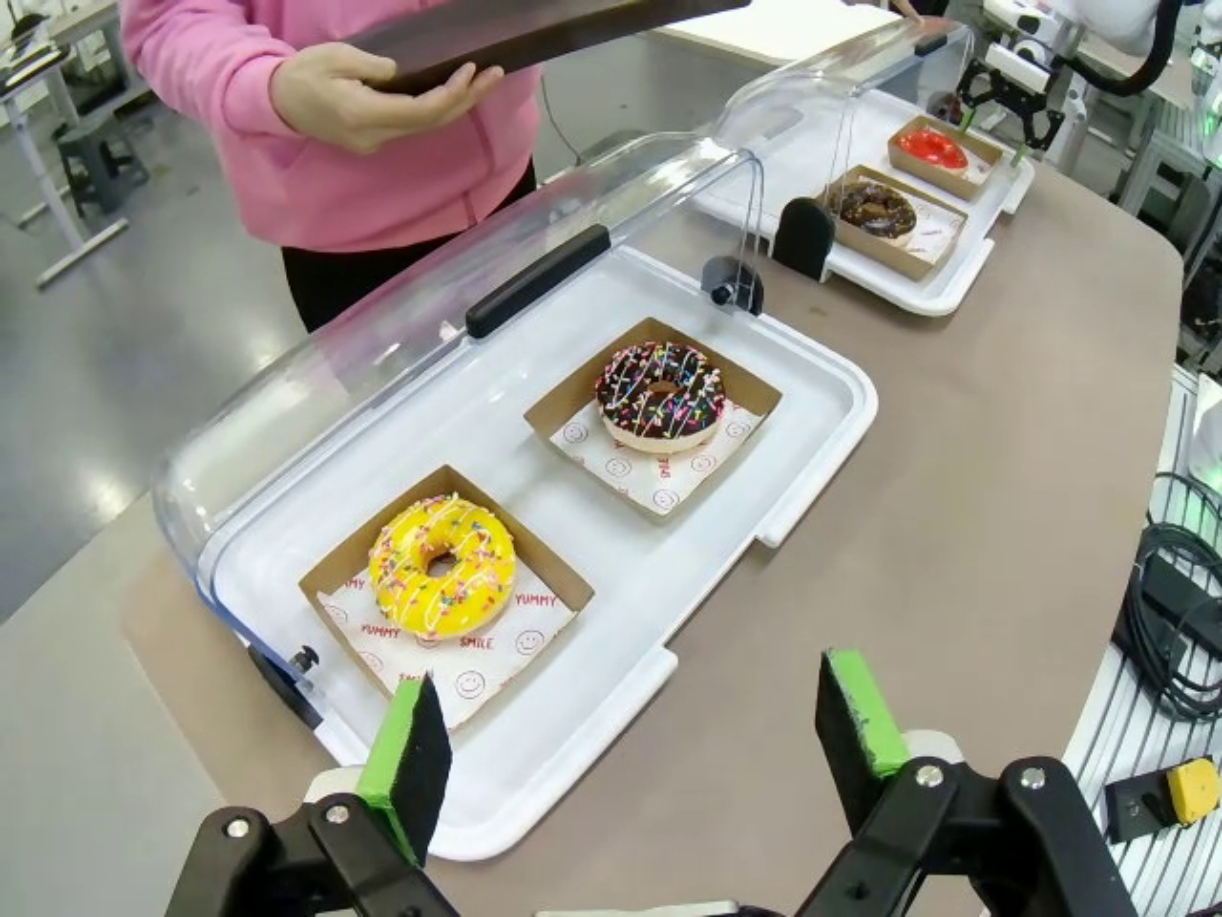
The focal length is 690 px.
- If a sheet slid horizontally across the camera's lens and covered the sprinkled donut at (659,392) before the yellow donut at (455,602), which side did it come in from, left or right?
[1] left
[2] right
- 2
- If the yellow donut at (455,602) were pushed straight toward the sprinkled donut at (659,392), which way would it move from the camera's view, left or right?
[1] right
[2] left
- 1
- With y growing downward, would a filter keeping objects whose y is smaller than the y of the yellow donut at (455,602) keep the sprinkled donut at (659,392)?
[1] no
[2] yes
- 2
